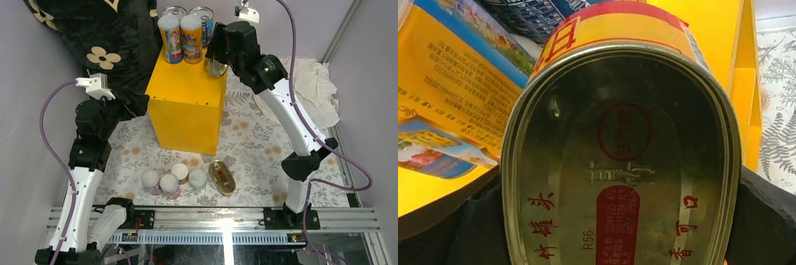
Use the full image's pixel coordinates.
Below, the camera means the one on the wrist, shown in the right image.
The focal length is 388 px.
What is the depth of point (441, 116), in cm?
15.3
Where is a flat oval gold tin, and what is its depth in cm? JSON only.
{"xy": [619, 200], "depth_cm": 11.4}
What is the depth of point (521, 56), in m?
0.19
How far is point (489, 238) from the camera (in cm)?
10.5
